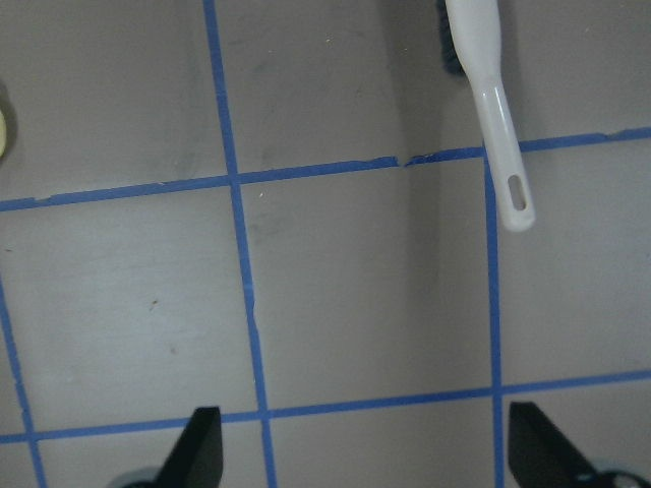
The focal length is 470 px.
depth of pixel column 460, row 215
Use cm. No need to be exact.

Around 45 centimetres.

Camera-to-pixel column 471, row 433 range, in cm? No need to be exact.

49 centimetres or so.

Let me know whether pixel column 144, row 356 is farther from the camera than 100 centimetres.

no

